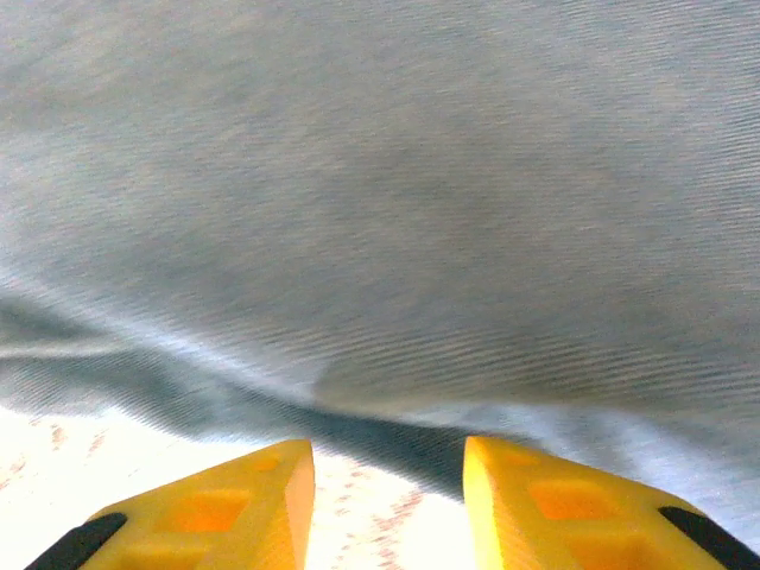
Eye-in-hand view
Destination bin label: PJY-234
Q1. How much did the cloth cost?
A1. The photo can't tell me what it cost.

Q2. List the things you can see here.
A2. A piece of fabric, two gripper fingers and a light surface with reddish-brown marks.

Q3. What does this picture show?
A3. A close-up of blue-grey ribbed or twill-like fabric with a fold along its lower part, lying on a pale, patterned surface, with two yellow-orange gripper fingers at the bottom.

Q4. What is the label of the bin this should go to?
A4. PJY-234

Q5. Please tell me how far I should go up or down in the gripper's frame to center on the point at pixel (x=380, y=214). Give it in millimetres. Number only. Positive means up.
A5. 35

